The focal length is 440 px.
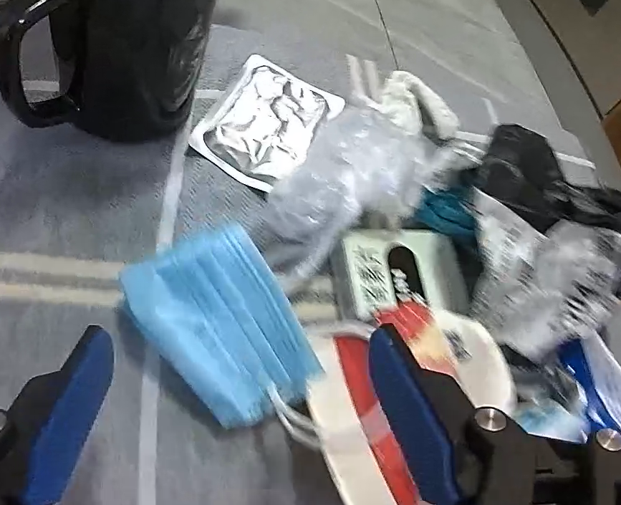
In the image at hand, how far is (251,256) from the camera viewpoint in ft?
0.566

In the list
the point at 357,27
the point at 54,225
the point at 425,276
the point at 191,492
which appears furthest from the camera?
the point at 357,27

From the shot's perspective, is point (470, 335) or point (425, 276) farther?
point (425, 276)

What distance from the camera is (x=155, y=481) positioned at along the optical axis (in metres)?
0.158

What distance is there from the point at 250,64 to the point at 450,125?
0.495 feet

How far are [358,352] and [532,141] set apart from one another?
0.169 m

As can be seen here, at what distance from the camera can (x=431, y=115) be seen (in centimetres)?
29.6

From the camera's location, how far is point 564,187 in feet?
0.671

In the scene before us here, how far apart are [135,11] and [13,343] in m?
0.150

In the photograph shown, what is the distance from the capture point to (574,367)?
219mm

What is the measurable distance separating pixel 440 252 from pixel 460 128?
133 mm

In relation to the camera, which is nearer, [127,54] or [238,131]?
[127,54]

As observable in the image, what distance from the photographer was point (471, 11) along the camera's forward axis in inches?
37.26

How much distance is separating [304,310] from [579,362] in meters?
0.167

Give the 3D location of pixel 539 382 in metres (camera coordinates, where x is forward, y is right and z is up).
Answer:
(0.198, 0.119, -0.067)

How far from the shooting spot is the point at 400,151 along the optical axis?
0.218m

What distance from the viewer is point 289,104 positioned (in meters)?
0.256

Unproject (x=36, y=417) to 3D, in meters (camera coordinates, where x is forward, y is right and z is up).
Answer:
(0.068, -0.050, -0.033)

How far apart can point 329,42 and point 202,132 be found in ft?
1.782

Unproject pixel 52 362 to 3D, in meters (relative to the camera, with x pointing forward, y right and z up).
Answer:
(0.162, -0.109, -0.050)

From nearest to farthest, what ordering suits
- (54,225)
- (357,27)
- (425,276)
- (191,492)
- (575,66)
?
1. (191,492)
2. (54,225)
3. (425,276)
4. (357,27)
5. (575,66)

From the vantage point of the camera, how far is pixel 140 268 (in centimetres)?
16.5

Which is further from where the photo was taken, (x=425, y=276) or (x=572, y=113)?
(x=572, y=113)
